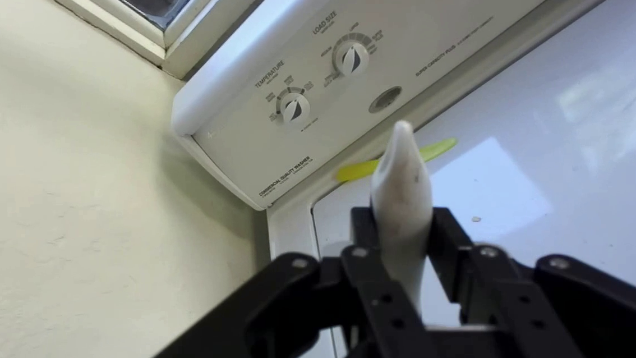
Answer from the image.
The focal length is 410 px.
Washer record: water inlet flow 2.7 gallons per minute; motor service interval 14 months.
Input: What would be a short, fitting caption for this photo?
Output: Robot gripper above a white washing machine
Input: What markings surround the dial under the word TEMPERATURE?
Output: Small printed setting labels are arranged in an arc around it.
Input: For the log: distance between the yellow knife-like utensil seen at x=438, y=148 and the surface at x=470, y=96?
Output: 7.1 cm
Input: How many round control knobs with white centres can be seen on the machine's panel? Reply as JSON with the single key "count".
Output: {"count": 2}
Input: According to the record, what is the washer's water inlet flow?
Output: 2.7 gallons per minute
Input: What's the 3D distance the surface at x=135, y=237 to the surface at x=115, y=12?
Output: 39.9 cm
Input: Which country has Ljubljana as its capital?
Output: Slovenia
